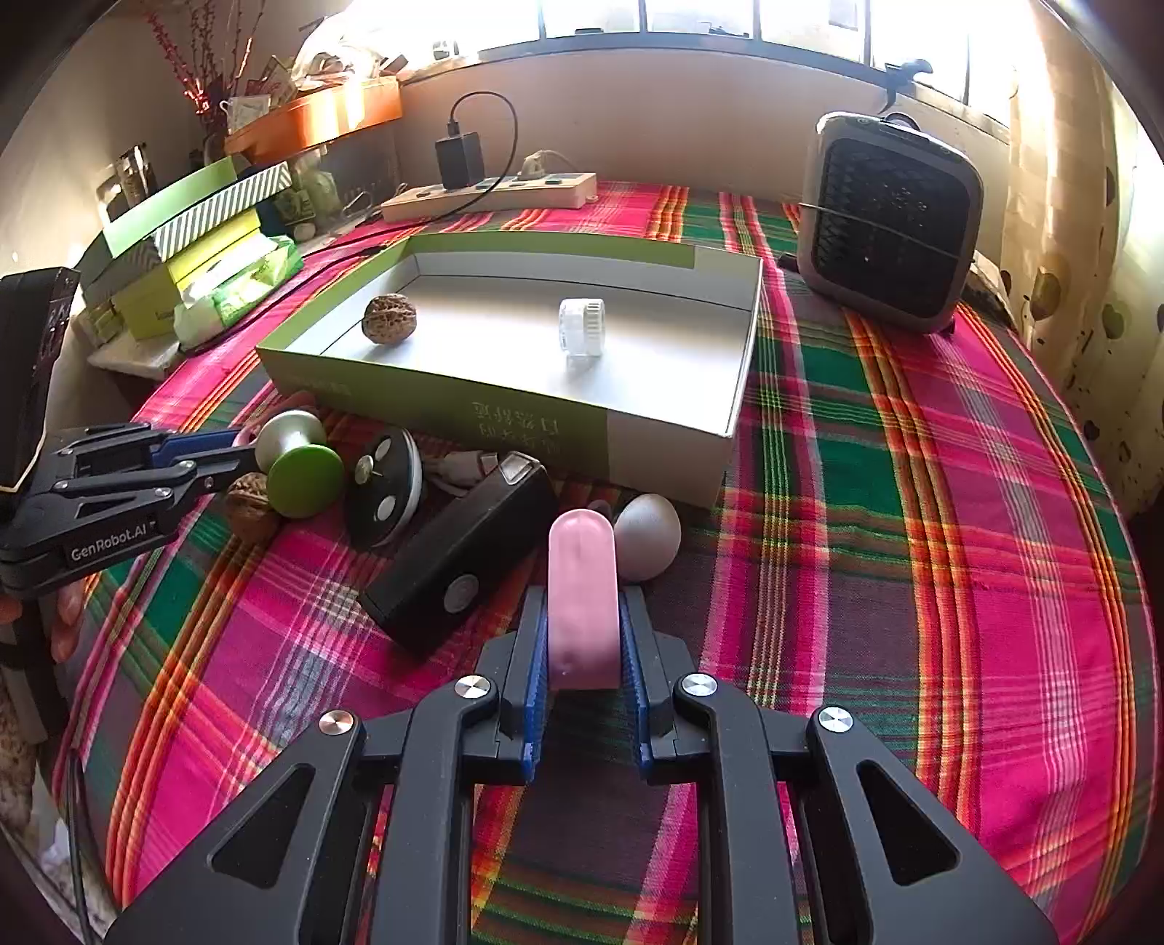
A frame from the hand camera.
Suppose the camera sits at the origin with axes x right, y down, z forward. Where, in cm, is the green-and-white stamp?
[-10.2, -0.8, 14.2]
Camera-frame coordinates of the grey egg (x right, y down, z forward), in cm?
[1.9, 1.3, 12.1]
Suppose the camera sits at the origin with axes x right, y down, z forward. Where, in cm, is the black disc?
[-6.6, 0.3, 14.2]
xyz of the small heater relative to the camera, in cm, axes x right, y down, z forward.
[18.1, -15.7, 17.8]
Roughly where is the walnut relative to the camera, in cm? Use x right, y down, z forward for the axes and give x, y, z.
[-10.2, -9.2, 21.7]
